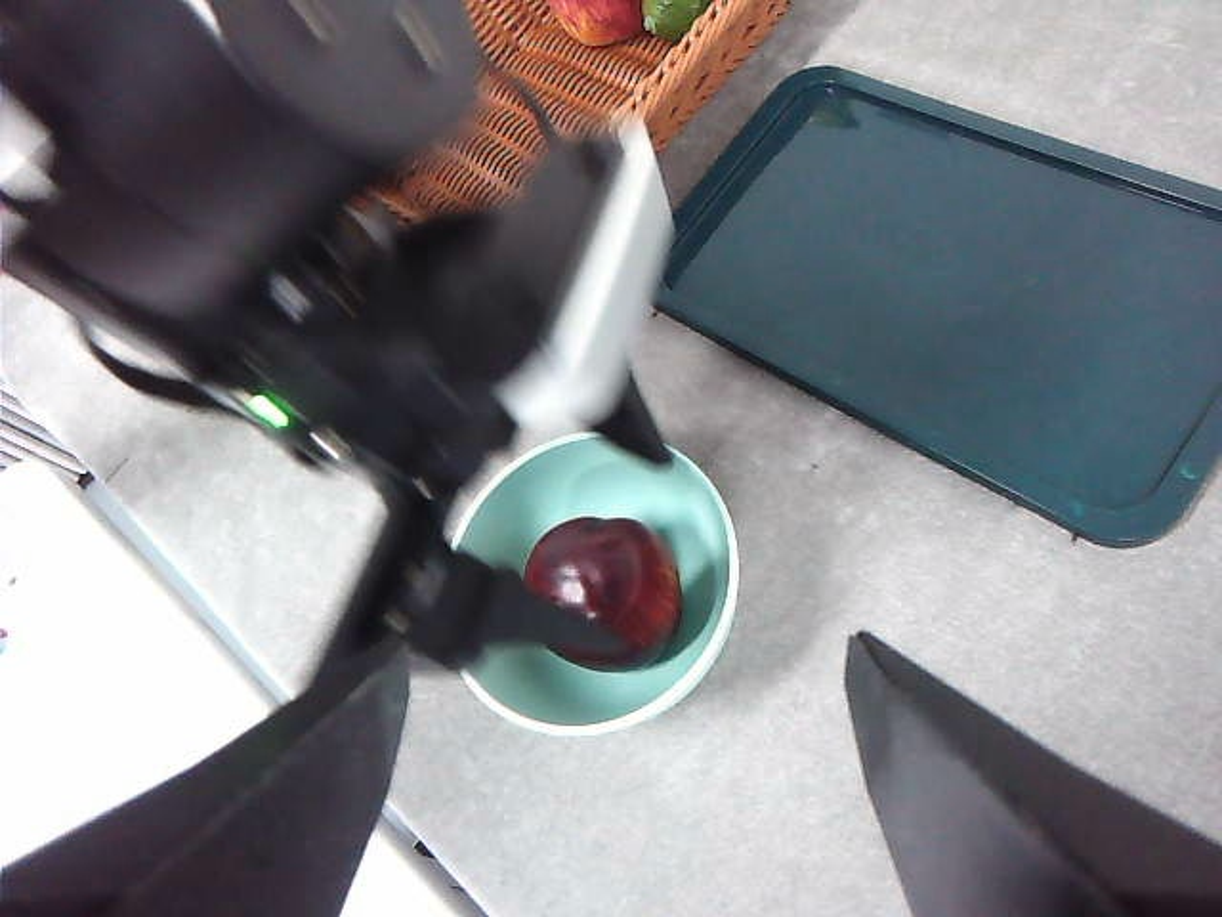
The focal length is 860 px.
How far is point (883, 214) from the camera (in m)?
0.417
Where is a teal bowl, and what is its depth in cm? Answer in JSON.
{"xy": [711, 545], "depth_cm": 34.9}
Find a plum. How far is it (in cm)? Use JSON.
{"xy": [606, 591], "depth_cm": 31.7}
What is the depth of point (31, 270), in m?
0.158
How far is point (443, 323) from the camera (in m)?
0.186
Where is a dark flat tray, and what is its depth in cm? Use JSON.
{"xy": [955, 287], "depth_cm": 38.9}
